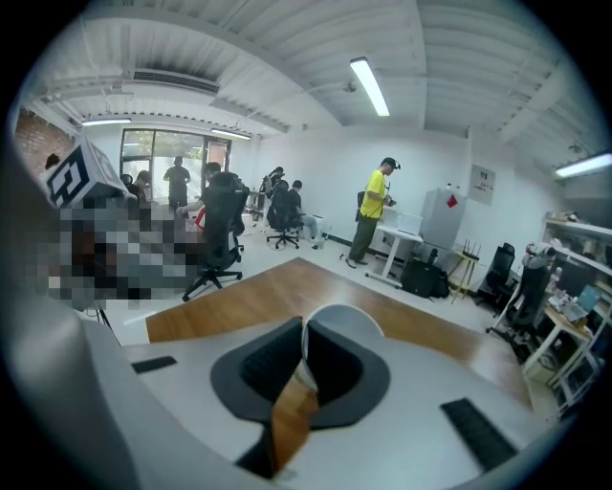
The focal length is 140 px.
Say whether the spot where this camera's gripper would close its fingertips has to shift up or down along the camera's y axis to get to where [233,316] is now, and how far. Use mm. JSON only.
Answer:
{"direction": "down", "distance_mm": 127}

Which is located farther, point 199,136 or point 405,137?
point 199,136

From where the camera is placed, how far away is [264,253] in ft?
7.59

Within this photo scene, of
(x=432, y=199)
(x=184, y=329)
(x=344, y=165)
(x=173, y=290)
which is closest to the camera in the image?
(x=184, y=329)

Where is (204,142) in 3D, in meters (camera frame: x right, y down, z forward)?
(-3.255, -3.270, 3.560)

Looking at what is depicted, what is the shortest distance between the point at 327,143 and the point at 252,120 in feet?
6.36

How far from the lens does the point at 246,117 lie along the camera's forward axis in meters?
2.58

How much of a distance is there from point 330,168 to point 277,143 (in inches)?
83.58

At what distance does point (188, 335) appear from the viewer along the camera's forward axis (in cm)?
23.0

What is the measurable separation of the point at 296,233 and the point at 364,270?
169.2 cm

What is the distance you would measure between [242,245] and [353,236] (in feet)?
7.34

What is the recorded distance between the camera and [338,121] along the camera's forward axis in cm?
249.2

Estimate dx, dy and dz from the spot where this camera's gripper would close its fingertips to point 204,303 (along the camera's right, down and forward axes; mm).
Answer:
(-259, 109, 216)

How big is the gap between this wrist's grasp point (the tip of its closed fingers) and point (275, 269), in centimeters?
45.1

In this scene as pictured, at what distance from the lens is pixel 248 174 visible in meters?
4.77

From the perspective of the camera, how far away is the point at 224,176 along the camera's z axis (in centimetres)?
94.1

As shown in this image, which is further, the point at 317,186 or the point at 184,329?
the point at 317,186

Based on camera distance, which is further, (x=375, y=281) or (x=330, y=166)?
(x=330, y=166)

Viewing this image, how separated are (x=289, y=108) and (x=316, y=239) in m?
3.00

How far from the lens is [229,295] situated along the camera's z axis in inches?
14.65

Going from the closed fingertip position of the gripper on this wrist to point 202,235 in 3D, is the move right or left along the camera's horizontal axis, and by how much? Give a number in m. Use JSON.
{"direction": "left", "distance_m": 0.763}

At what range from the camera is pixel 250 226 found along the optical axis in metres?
3.61

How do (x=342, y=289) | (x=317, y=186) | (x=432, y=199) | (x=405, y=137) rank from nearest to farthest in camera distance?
(x=342, y=289)
(x=432, y=199)
(x=405, y=137)
(x=317, y=186)

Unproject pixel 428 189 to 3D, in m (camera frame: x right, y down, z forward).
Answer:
(2.184, -0.932, 1.998)

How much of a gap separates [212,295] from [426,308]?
7.049 feet

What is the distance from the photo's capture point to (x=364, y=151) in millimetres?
2565

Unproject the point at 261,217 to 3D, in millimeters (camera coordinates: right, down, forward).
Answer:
(-1357, -794, 4415)
